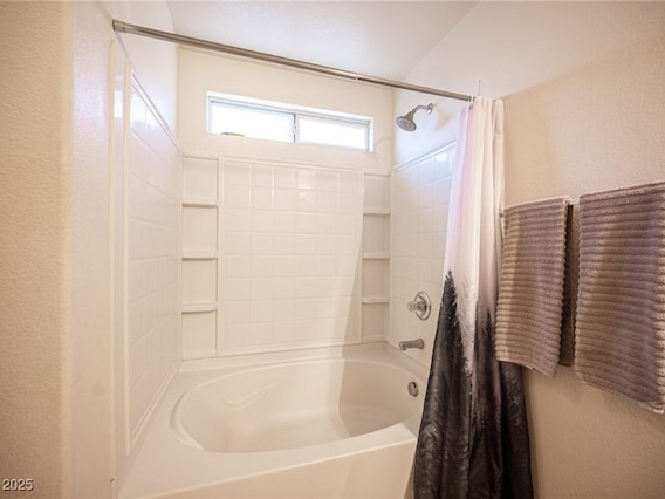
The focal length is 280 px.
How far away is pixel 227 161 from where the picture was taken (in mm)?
1778

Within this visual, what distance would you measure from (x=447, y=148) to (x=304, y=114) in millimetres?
1062

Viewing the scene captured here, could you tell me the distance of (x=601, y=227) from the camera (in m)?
0.75

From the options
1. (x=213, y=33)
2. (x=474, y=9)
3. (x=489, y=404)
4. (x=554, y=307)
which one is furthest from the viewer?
(x=213, y=33)

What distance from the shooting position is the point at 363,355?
2.00m

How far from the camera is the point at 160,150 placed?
1313mm

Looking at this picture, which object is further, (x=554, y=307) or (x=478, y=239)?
(x=478, y=239)

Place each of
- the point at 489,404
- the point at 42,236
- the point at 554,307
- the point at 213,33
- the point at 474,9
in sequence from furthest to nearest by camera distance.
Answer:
the point at 213,33 > the point at 474,9 > the point at 489,404 > the point at 554,307 > the point at 42,236

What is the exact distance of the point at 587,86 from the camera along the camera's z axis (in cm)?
88

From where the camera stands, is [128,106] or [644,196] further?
[128,106]

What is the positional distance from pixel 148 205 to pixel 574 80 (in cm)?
163

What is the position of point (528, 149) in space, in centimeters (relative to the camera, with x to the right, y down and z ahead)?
(79, -40, 108)

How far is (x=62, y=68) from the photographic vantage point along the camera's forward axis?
2.05 ft

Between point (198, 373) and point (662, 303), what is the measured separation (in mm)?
2033

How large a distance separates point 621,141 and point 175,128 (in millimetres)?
2030

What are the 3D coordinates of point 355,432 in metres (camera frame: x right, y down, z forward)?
(0.15, 1.15, 1.74)

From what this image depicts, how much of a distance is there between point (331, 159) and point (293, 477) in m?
1.77

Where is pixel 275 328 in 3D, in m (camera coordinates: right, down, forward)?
(-0.38, 0.53, 1.89)

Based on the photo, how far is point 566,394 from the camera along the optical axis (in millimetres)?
931

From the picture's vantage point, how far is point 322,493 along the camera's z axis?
101 centimetres

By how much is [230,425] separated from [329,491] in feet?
2.76

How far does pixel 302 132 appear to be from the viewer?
2001mm
